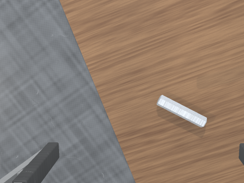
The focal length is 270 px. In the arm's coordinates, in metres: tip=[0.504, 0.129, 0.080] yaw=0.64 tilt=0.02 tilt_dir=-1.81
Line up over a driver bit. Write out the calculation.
Driver bit: at (181, 111)
Where the gripper would land: (150, 109)
Offset right in the picture ~ 0.024 m
Offset up in the picture ~ 0.001 m
Picture right, in the arm's axes = (cos(yaw), sin(yaw)) = (cos(0.64), sin(0.64)) = (0.802, 0.597)
Picture up, in the arm's axes = (-sin(yaw), cos(yaw)) = (-0.597, 0.802)
Move = offset right * picture right + offset up * picture up = 0.024 * (0.802, 0.597) + 0.001 * (-0.597, 0.802) = (0.019, 0.015) m
Goal = tip + move = (0.504, 0.129) + (0.019, 0.015) = (0.523, 0.144) m
Length of the move = sqrt(0.019**2 + 0.015**2) = 0.024 m
Lined up to begin with (within 0.02 m)? 0.024 >= 0.02, so no
